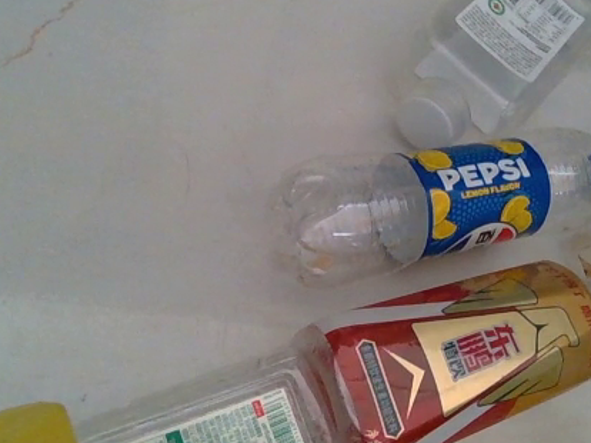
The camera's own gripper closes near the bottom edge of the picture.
My hand camera: how far up or down to the white label @ (517, 20) from my aim?
Answer: 3.3 cm up
If we only count the gripper's forward direction, how far is the blue Pepsi label @ (488, 189) from the fingertips?
Answer: 19.1 cm
how much to nudge the hand left or right for the blue Pepsi label @ (488, 189)
Answer: 6.9 cm to the right
Checking alignment with the white label @ (517, 20): does the arm go left or right?
Answer: right
What's the fingertip-to-target distance if the target is the white cap @ (434, 117)?
Answer: 24.2 cm
By how much should the gripper move forward to bring its tips level with the white label @ (517, 20)?
Answer: 30.1 cm
